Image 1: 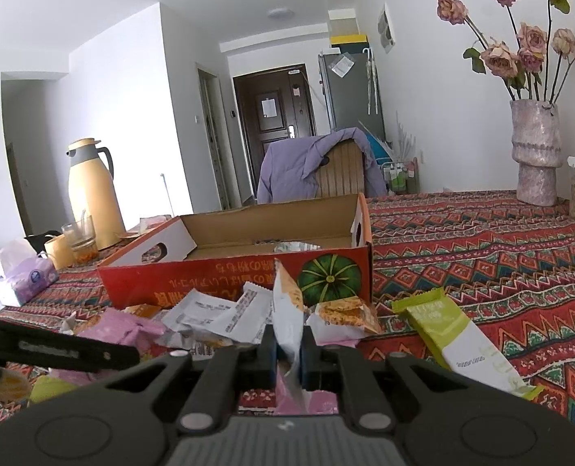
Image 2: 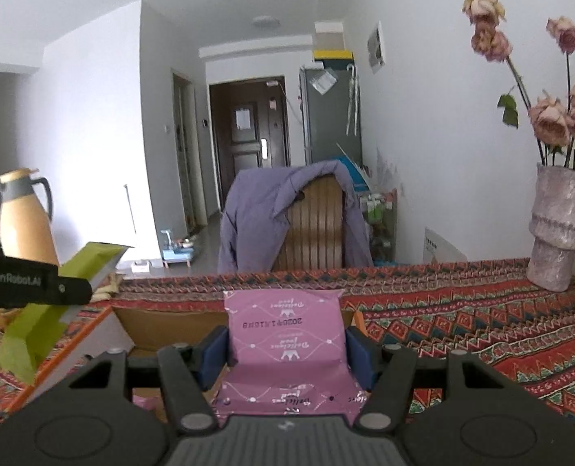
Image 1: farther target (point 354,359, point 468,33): Point 468,33
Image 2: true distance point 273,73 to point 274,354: 480.5 cm
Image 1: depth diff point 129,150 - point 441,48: 166.9 cm
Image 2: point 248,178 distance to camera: 116.4 cm
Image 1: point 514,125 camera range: 52.1 cm
